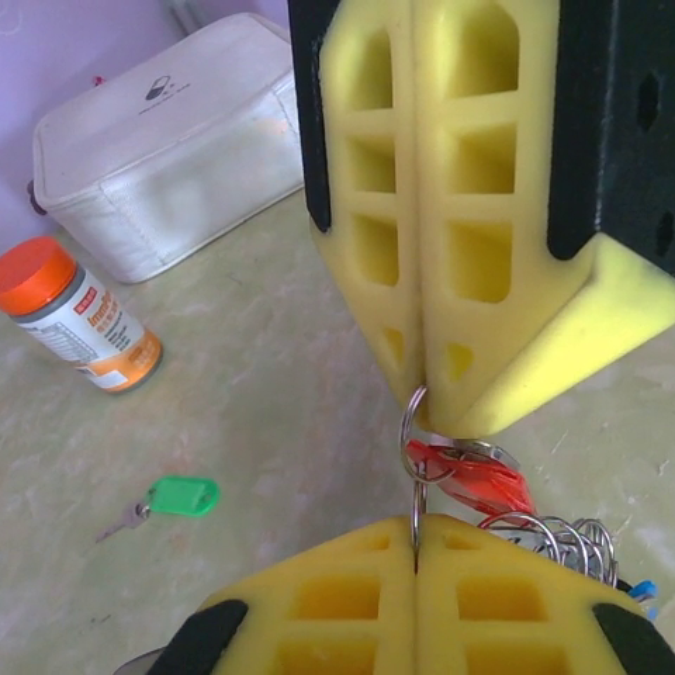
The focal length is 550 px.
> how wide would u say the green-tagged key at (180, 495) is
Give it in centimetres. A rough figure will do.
approx. 2 cm
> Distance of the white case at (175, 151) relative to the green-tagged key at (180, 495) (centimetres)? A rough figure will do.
approx. 27 cm
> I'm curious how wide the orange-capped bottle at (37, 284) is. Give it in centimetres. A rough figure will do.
approx. 5 cm
